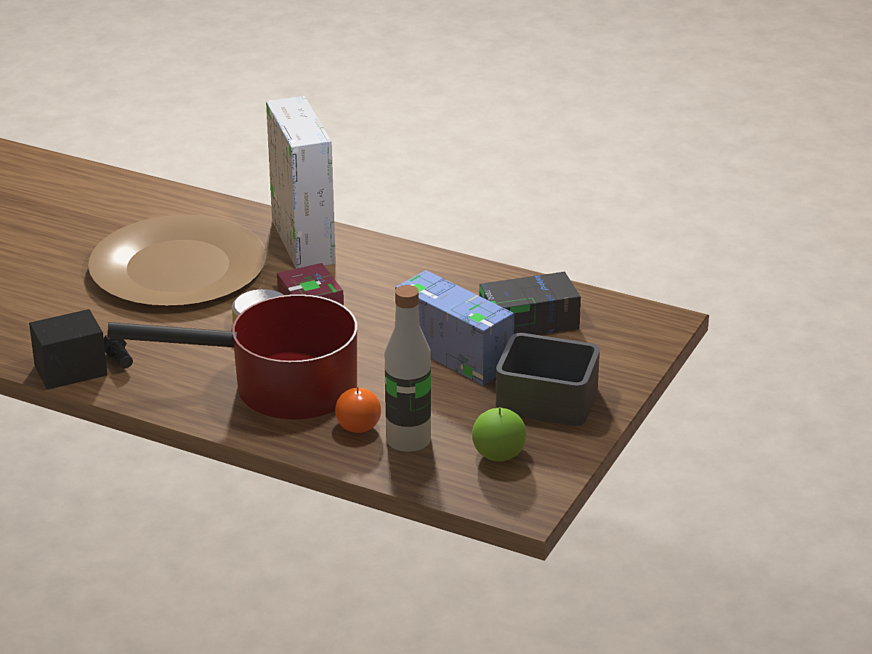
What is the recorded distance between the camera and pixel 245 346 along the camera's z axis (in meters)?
2.88

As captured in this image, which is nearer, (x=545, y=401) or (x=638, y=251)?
(x=545, y=401)

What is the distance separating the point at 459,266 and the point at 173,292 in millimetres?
432

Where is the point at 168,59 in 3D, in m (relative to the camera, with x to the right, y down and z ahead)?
(-0.682, -0.682, 5.281)

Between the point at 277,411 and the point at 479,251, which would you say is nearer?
the point at 277,411

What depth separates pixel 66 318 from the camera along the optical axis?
288.1 cm

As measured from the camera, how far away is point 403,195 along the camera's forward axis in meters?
4.68

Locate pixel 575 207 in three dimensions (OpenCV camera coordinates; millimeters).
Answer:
(313, -267, 4632)

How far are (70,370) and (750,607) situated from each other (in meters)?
1.27

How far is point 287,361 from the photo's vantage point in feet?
9.02

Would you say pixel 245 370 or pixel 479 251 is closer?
pixel 245 370

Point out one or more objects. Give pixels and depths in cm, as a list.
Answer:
- plate [176,259]: 314.9 cm
- bin [548,378]: 276.6 cm

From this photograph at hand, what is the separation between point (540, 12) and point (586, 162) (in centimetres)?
84.4

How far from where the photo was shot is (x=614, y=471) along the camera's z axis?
3.80 metres

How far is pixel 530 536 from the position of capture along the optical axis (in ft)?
8.49

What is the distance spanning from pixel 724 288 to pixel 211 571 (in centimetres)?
135.3

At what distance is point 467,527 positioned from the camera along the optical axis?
262.4cm

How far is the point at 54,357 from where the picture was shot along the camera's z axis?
284.0 cm
